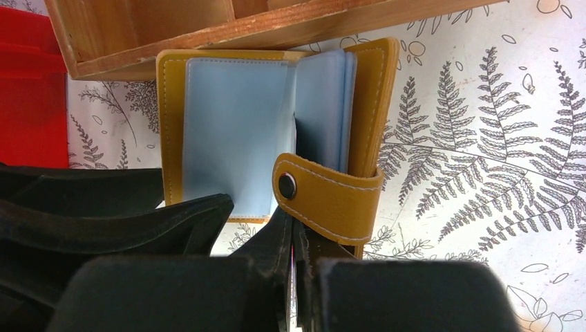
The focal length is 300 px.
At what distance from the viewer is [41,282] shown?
0.077m

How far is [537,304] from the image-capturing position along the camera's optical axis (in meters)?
0.166

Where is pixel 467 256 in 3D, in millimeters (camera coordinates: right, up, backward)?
(97, -49, -168)

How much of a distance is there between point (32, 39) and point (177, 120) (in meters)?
0.112

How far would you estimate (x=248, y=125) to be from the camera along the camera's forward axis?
0.142 m

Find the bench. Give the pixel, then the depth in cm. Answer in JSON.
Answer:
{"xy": [484, 138], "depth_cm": 15.0}

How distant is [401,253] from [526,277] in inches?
2.63

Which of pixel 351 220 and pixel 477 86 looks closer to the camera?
pixel 351 220

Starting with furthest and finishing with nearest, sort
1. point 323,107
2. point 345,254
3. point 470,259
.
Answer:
1. point 470,259
2. point 323,107
3. point 345,254

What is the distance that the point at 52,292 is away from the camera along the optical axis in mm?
79

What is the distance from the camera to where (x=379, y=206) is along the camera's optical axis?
0.565 ft

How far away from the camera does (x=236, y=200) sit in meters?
0.163

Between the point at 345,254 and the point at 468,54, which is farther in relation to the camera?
the point at 468,54

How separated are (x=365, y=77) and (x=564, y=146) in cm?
11.8

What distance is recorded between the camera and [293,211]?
0.344 feet

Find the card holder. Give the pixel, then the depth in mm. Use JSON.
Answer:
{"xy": [235, 131], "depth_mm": 143}

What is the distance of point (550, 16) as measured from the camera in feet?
0.432

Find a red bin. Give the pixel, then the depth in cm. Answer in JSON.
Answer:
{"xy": [31, 97], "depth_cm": 18.0}

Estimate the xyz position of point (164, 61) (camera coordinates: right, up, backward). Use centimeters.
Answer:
(-5.5, 4.5, -12.5)

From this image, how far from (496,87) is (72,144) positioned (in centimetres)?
26.9
